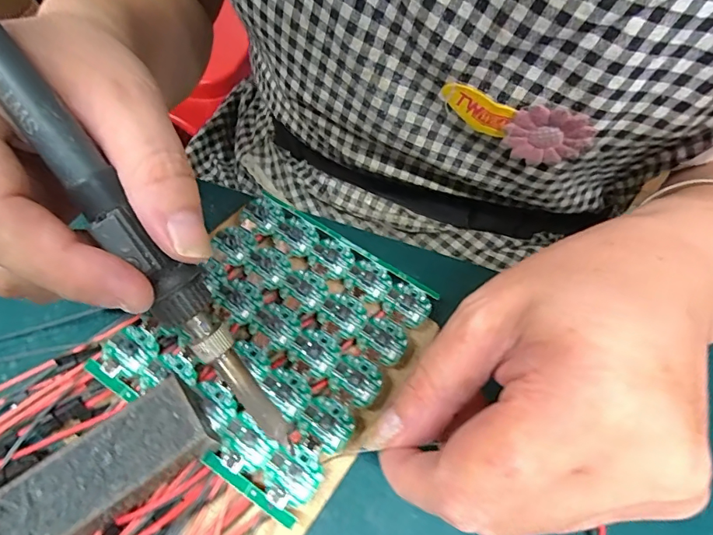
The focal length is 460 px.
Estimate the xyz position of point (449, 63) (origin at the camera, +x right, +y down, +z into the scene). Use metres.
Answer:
(0.042, -0.092, 0.207)

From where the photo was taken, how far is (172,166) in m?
0.133

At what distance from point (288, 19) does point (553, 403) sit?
213 millimetres

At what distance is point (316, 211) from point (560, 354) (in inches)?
10.01

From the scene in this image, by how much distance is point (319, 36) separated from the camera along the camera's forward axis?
0.742 ft

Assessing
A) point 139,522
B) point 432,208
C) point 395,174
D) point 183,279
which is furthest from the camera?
point 432,208

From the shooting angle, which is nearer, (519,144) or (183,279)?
(183,279)

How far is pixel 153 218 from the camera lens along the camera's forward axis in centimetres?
13.0

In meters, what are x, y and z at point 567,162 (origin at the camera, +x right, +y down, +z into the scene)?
(0.107, -0.053, 0.233)

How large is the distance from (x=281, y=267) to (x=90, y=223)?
0.334 feet

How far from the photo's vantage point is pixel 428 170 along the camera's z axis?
288 millimetres

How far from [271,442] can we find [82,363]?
0.090 meters

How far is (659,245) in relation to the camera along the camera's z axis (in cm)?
14.5

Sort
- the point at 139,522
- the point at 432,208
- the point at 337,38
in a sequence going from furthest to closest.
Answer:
the point at 432,208, the point at 337,38, the point at 139,522

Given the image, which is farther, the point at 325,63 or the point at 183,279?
the point at 325,63

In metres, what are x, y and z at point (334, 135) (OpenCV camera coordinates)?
(-0.014, -0.081, 0.283)

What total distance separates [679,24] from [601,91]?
1.25 inches

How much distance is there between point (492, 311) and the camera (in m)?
0.147

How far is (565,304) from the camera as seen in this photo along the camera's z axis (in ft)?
0.410

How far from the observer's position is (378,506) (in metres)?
0.181

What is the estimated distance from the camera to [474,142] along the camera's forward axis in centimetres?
24.2

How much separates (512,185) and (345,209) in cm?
11.7
